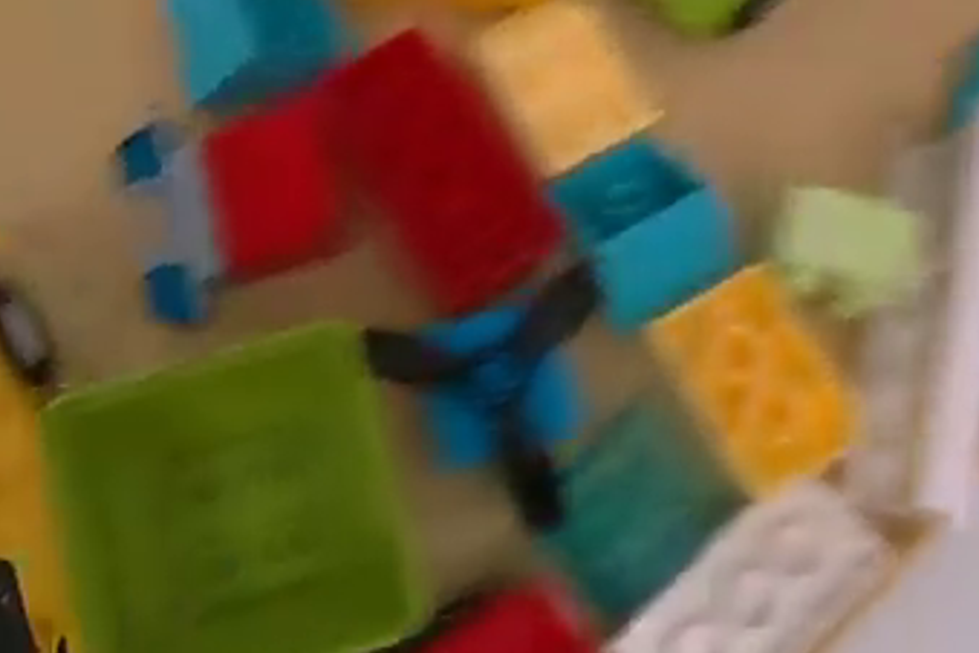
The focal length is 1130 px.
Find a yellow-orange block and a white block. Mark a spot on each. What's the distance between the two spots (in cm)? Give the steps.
Yellow-orange block: pixel (755, 377), depth ≈ 26.4 cm
White block: pixel (749, 611), depth ≈ 25.7 cm
Offset in the image plane ≈ 5.3 cm
Depth offset = 26.4 - 25.7 = 0.7 cm
Total distance = sqrt(offset in the image plane^2 + depth offset^2) = sqrt(5.3^2 + 0.7^2) = 5.3 cm
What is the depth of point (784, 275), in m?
0.276
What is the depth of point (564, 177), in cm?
27.9
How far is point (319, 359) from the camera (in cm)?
23.8
